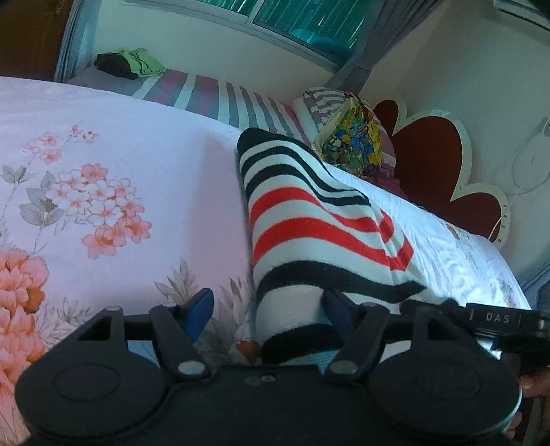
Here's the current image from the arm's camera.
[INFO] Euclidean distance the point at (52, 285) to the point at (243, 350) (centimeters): 12.2
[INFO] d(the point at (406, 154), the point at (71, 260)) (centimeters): 164.6
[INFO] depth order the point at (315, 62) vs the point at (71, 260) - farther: point at (315, 62)
